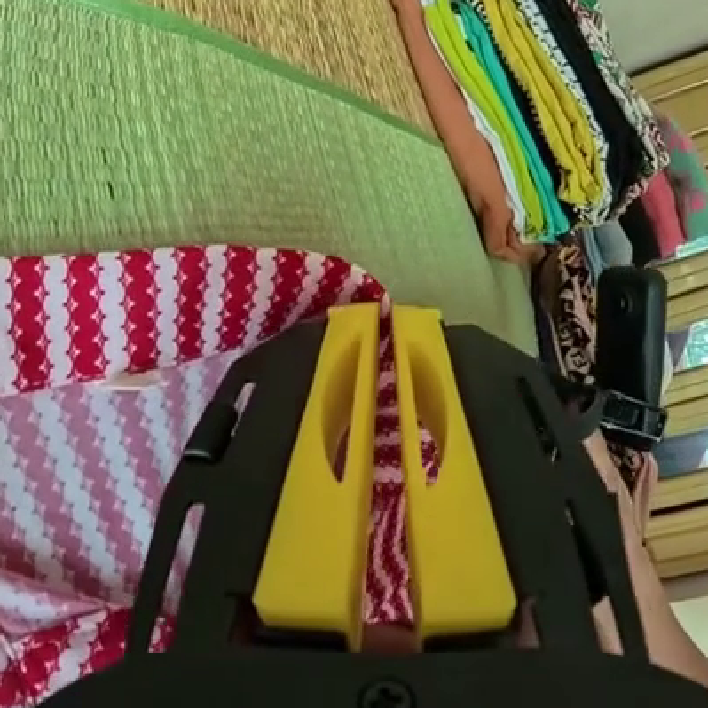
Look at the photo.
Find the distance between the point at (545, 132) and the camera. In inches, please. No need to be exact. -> 23in
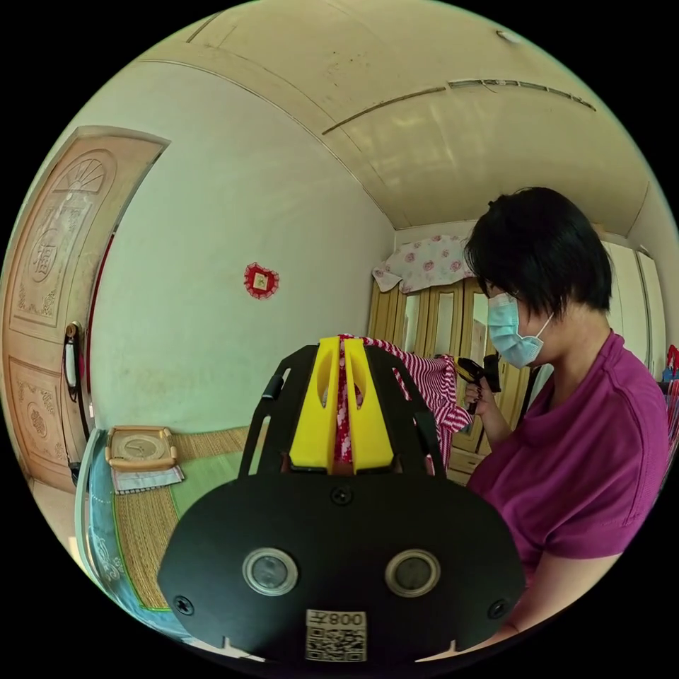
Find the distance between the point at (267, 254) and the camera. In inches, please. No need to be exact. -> 57in
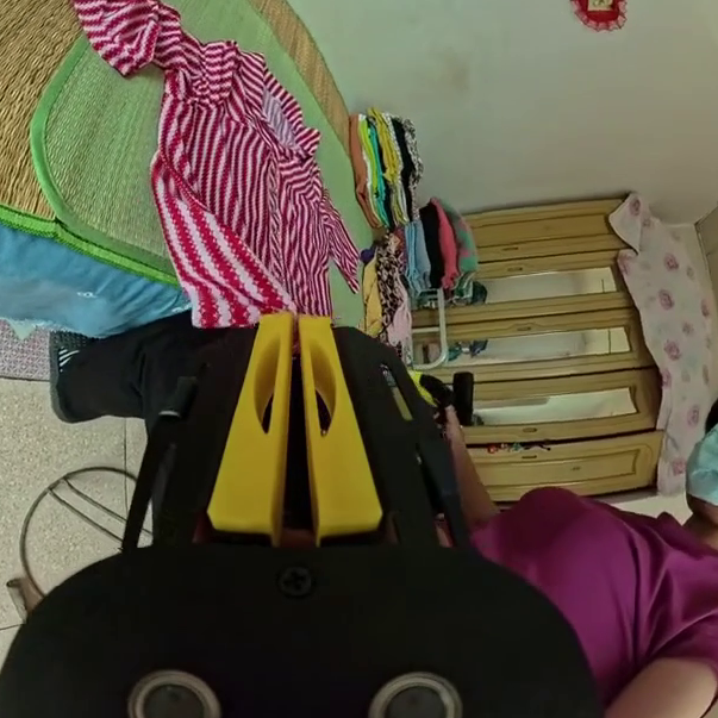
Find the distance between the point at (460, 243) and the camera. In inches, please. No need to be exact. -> 72in
